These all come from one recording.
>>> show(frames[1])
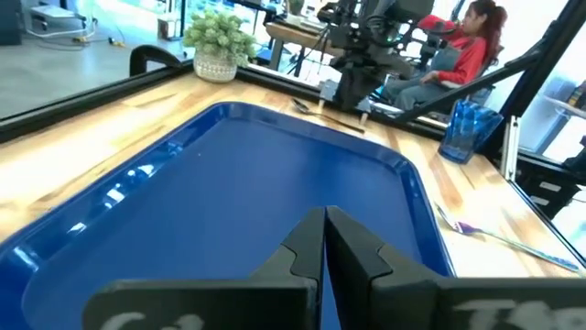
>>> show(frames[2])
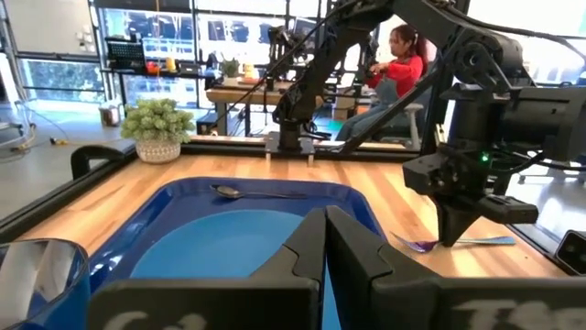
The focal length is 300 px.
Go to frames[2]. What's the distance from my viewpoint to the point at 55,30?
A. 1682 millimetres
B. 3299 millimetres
B
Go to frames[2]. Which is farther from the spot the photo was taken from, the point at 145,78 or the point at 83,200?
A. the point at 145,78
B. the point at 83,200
A
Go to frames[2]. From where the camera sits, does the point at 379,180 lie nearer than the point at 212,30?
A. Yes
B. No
A
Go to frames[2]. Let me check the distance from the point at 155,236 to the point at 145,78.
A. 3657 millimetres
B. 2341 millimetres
A
